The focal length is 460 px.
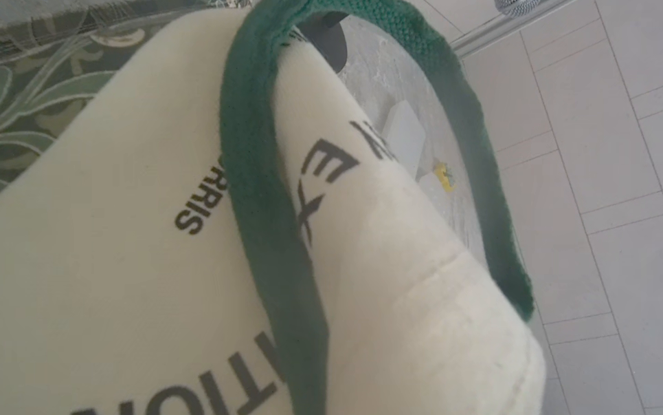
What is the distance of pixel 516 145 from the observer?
92.2cm

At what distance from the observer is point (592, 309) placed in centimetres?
86.3

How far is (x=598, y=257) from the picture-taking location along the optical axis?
85.2cm

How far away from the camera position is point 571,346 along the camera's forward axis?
89.0cm

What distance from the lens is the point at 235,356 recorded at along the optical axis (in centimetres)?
11.9

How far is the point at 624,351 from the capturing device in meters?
0.838

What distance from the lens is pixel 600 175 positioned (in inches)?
33.04

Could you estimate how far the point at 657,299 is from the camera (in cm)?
80.3
